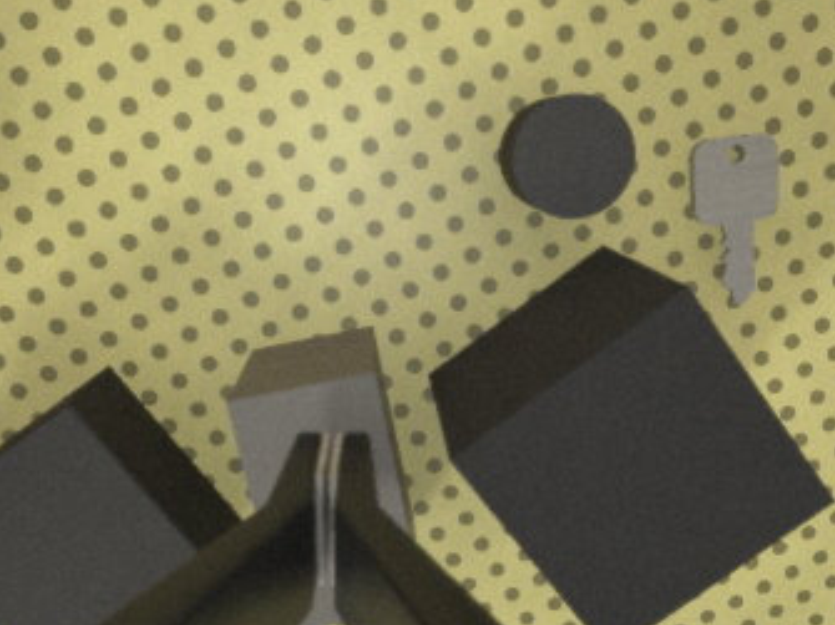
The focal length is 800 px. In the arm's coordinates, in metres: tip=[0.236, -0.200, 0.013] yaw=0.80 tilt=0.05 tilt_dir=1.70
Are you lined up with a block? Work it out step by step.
Block: pixel (322, 404)
Where the gripper would land: (335, 471)
Gap right in the picture ~ -0.002 m
Gap up in the picture ~ 0.013 m
Picture right, in the arm's axes = (cos(yaw), sin(yaw)) = (cos(0.80), sin(0.80)) = (0.697, 0.717)
Picture up, in the arm's axes = (-sin(yaw), cos(yaw)) = (-0.717, 0.697)
Move = gap right * picture right + gap up * picture up = -0.002 * (0.697, 0.717) + 0.013 * (-0.717, 0.697) = (-0.011, 0.008) m
Goal = tip + move = (0.236, -0.200) + (-0.011, 0.008) = (0.225, -0.192) m
Length of the move = sqrt((-0.011)**2 + 0.008**2) = 0.014 m
Lined up (within 0.02 m)? 0.014 < 0.02, so yes
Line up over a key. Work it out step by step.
Key: pixel (734, 200)
Where the gripper would land: (335, 471)
Gap right in the picture ~ 0.087 m
Gap up in the picture ~ 0.048 m
Picture right, in the arm's axes = (cos(yaw), sin(yaw)) = (cos(0.80), sin(0.80)) = (0.697, 0.717)
Picture up, in the arm's axes = (-sin(yaw), cos(yaw)) = (-0.717, 0.697)
Move = gap right * picture right + gap up * picture up = 0.087 * (0.697, 0.717) + 0.048 * (-0.717, 0.697) = (0.026, 0.096) m
Goal = tip + move = (0.236, -0.200) + (0.026, 0.096) = (0.262, -0.104) m
Length of the move = sqrt(0.026**2 + 0.096**2) = 0.099 m
Lined up before moving (within 0.02 m)? 0.099 >= 0.02, so no
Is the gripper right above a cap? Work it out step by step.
Cap: pixel (567, 155)
Where the gripper would land: (335, 471)
Gap right in the picture ~ 0.045 m
Gap up in the picture ~ 0.058 m
Picture right, in the arm's axes = (cos(yaw), sin(yaw)) = (cos(0.80), sin(0.80)) = (0.697, 0.717)
Picture up, in the arm's axes = (-sin(yaw), cos(yaw)) = (-0.717, 0.697)
Move = gap right * picture right + gap up * picture up = 0.045 * (0.697, 0.717) + 0.058 * (-0.717, 0.697) = (-0.010, 0.073) m
Goal = tip + move = (0.236, -0.200) + (-0.010, 0.073) = (0.226, -0.127) m
Length of the move = sqrt((-0.010)**2 + 0.073**2) = 0.074 m
Lined up (within 0.02 m)? 0.074 >= 0.02, so no
